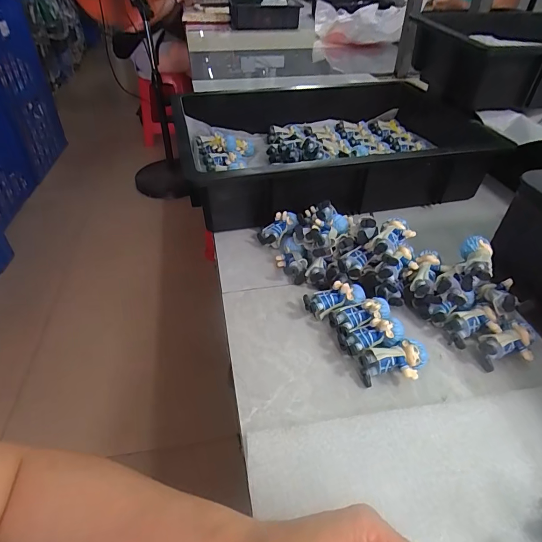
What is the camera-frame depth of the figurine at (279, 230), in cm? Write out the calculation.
Edges: (293, 212), (262, 245)
Physical size across the view ≈ 5.7 cm
Size in the image = √((293 - 262)² + (245 - 212)²) = 45 px
Focal length ≈ 380 px
Depth = focal length × physical size / size in the image = 380 × 5.7 / 45 = 48.1 cm
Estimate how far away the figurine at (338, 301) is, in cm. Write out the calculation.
Edges: (306, 310), (361, 286)
Physical size across the view ≈ 6.2 cm
Size in the image = √((361 - 306)² + (310 - 286)²) = 60 px
Depth = focal length × physical size / size in the image = 380 × 6.2 / 60 = 39.3 cm
